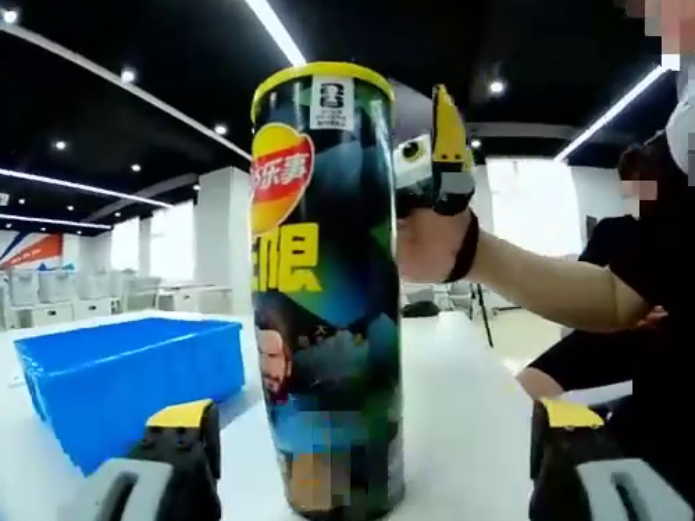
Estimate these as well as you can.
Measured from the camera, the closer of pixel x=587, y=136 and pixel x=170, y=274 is pixel x=587, y=136.
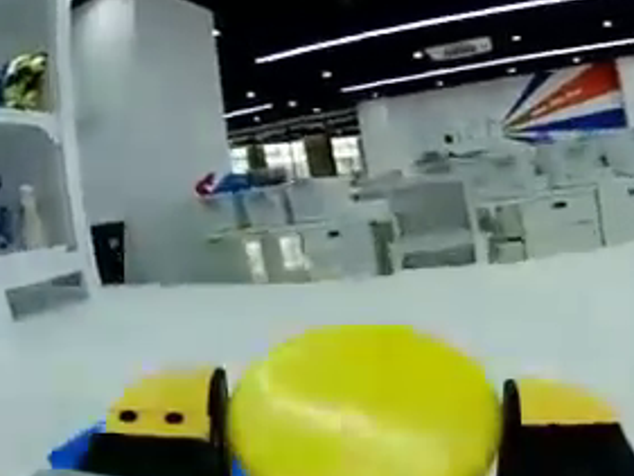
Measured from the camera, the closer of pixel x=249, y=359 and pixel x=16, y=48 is pixel x=249, y=359.
